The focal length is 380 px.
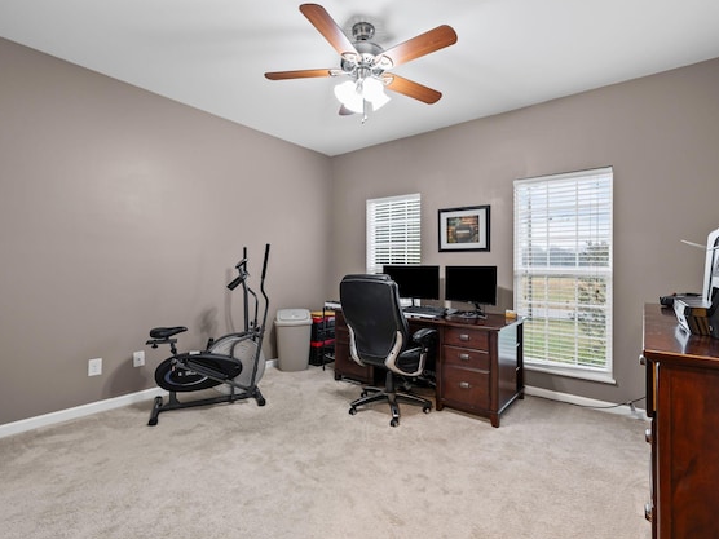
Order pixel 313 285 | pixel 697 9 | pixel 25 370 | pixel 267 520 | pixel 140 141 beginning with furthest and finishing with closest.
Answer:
1. pixel 313 285
2. pixel 140 141
3. pixel 25 370
4. pixel 697 9
5. pixel 267 520

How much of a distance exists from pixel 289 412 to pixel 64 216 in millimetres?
2291

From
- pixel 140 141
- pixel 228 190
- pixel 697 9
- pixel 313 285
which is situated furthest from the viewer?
pixel 313 285

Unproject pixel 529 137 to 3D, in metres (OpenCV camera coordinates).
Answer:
(1.56, -1.21, 3.48)

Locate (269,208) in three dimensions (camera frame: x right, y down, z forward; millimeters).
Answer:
(-1027, -697, 4404)

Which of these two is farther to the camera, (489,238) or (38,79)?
(489,238)

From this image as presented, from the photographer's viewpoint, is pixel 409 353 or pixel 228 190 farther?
pixel 228 190

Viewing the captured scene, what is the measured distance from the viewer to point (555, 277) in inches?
133

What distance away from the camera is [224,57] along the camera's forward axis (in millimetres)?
2814

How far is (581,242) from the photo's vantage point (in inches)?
127

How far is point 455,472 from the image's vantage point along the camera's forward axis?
7.30 ft

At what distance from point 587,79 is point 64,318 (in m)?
4.46

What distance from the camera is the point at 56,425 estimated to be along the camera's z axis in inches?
112

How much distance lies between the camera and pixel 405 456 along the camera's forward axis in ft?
7.89

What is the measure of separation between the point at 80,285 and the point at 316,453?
2.25m

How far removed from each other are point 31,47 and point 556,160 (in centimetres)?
414

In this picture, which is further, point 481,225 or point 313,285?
point 313,285

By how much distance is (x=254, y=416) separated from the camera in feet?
9.95

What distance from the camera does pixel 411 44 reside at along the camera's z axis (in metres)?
2.07

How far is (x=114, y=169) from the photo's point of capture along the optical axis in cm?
319

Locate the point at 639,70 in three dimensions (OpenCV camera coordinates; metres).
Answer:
(2.11, -1.50, 2.85)

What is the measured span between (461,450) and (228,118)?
12.1 feet

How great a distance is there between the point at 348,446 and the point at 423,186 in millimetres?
2806
